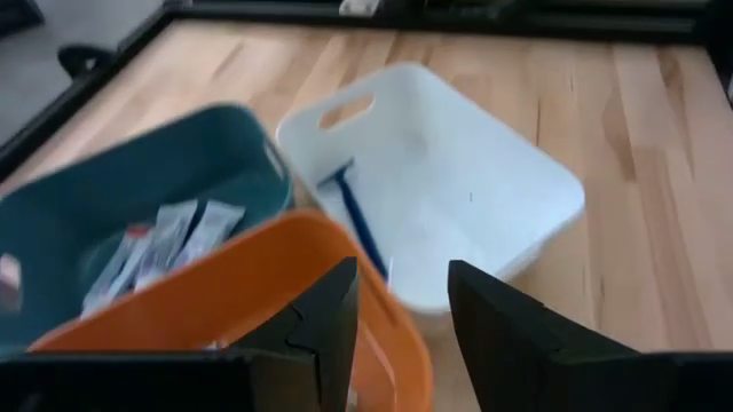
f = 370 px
What is the distance between the camera and the spot at 503,161?
27.9 centimetres

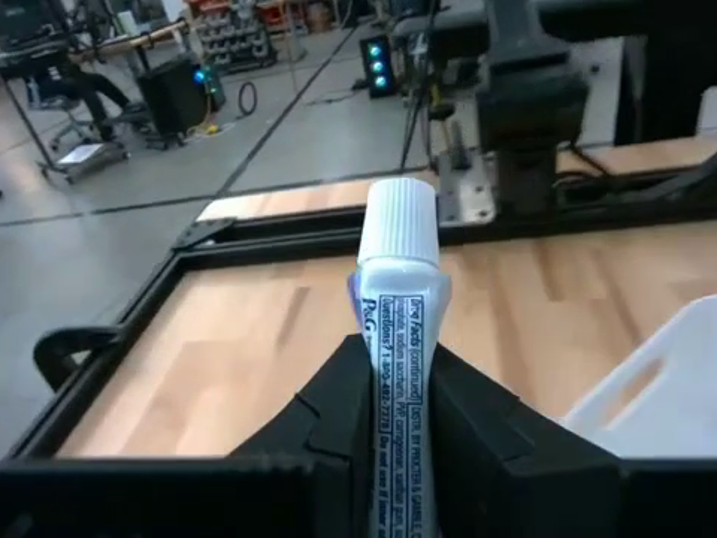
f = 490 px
What is the distance between the camera and the spot at 11,422?
157.5 centimetres

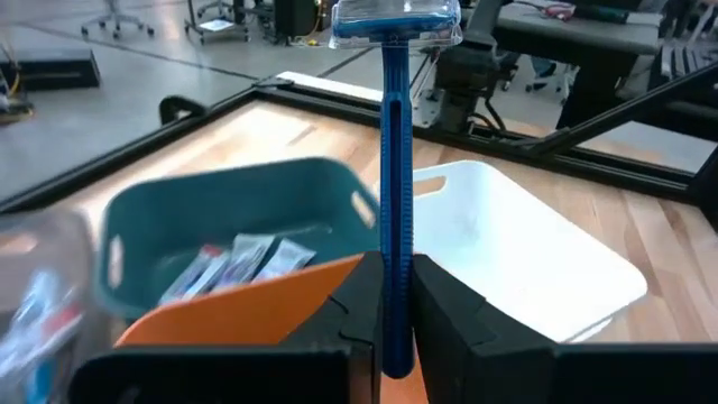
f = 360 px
What is the distance between the camera and the spot at 159,30?
392.0 centimetres

